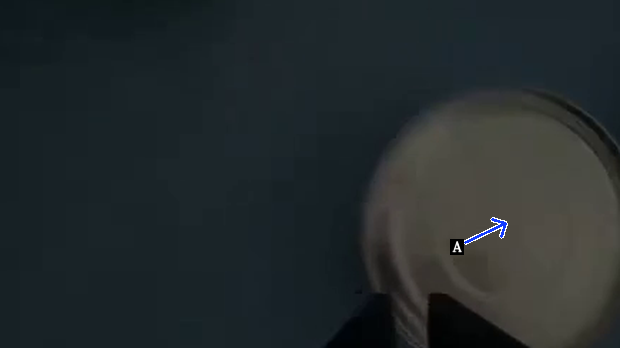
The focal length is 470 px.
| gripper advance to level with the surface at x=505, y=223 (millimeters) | 22 |
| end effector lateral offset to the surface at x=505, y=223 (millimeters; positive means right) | 27 |
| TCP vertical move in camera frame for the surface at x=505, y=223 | up |
